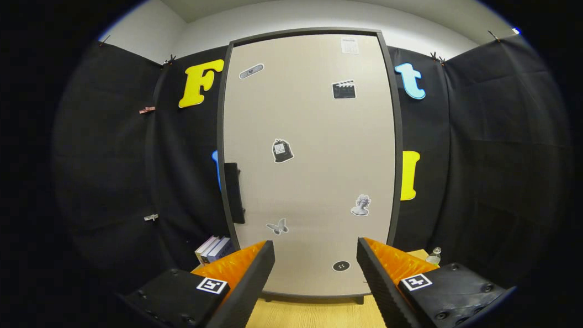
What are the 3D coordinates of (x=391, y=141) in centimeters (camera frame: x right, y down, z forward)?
(20.3, -5.4, 32.7)

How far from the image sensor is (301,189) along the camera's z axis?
0.371m

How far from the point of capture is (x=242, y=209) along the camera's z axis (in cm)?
39.3

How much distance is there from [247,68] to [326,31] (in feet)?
0.715

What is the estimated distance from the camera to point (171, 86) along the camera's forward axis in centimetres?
84.3

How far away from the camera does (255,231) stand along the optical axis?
40.0cm

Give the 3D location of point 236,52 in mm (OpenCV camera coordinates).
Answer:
(-154, -329, 370)

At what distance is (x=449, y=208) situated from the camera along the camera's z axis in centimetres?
79.8

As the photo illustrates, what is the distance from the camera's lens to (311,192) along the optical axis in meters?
0.369

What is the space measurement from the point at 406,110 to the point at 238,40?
0.927 meters

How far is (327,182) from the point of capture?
1.183ft

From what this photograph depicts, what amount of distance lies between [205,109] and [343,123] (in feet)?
2.596

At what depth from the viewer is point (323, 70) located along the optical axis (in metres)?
0.340

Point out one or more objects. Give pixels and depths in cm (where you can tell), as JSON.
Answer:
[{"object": "dark handle", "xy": [234, 191], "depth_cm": 38.7}, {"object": "wooden table", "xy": [310, 327]}, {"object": "small clear bottle", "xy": [435, 256]}, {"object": "shoe cabinet", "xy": [310, 164], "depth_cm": 36.3}]

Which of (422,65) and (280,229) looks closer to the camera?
(280,229)

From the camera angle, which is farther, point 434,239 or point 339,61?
point 434,239

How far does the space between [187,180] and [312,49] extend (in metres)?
0.892
